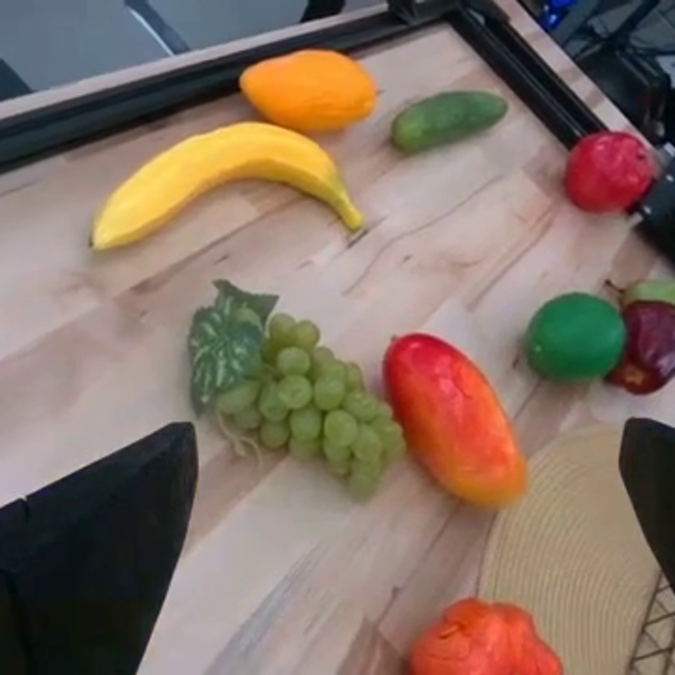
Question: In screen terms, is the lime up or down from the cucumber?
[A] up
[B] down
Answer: B

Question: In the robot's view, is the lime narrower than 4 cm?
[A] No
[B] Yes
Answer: A

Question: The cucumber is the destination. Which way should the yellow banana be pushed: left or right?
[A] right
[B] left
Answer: A

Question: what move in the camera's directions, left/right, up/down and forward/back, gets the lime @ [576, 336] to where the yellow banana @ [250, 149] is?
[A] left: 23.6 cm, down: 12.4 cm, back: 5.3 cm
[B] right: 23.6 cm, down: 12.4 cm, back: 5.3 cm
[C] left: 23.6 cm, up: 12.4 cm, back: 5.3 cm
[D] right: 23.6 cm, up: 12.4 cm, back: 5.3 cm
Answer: C

